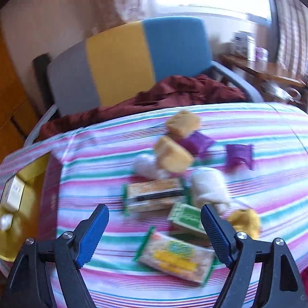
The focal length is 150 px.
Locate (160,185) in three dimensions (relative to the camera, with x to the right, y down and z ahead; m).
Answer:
(0.010, 0.051, 0.234)

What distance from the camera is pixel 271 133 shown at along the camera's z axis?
28.8 cm

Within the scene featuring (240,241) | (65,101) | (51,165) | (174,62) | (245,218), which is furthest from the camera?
(65,101)

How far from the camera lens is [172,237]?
0.621 ft

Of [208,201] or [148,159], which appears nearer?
[208,201]

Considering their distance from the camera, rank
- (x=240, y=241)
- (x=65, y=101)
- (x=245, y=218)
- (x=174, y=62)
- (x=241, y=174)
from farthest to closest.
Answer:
(x=65, y=101)
(x=174, y=62)
(x=241, y=174)
(x=245, y=218)
(x=240, y=241)

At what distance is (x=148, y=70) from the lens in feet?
2.566

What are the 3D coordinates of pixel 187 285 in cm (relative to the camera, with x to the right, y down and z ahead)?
(4.5, 17.6, 13.3)

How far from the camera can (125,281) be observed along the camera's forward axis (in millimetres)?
147

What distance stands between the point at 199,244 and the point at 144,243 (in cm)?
7.9

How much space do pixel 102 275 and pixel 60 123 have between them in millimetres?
639

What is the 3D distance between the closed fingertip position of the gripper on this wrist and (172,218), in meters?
0.073

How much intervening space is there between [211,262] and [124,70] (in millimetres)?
949

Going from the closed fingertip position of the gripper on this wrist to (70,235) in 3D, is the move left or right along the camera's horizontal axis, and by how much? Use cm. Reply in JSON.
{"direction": "left", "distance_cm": 5.1}

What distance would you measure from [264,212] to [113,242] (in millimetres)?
255

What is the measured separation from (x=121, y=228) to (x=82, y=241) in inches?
6.48

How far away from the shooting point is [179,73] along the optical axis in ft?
2.584

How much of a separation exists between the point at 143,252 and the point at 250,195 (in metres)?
0.197

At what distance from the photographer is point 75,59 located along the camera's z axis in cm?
71.8

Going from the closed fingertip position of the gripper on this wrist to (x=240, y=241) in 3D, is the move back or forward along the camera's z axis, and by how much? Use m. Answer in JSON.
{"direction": "back", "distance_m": 0.065}

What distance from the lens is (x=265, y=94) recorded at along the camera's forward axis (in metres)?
0.676

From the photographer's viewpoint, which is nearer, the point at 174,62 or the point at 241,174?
the point at 241,174

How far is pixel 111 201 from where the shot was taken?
249 millimetres

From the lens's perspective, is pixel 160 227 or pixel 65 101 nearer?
pixel 160 227

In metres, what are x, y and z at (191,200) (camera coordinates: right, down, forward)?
(0.058, 0.070, 0.210)

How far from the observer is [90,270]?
0.528 ft

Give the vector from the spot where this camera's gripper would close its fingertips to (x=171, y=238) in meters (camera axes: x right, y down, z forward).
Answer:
(0.022, 0.067, 0.045)
